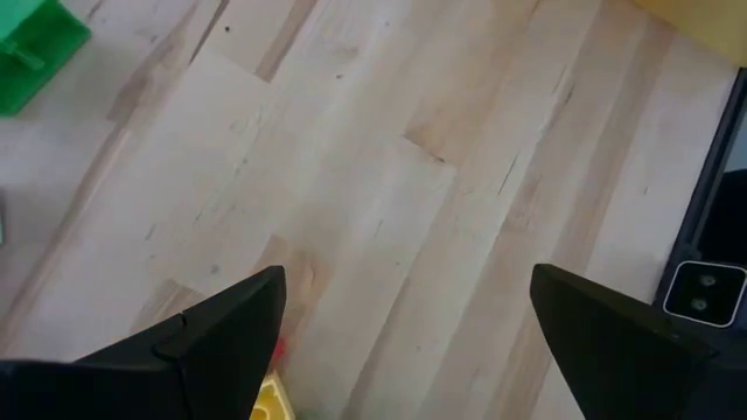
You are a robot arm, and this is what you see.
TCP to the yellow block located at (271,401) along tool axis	5.9 centimetres
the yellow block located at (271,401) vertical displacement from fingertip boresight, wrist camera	down by 10.9 centimetres
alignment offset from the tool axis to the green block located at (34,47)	left by 18.3 centimetres, then up by 6.9 centimetres
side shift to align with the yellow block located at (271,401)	left by 6.7 centimetres
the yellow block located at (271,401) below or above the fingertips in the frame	below
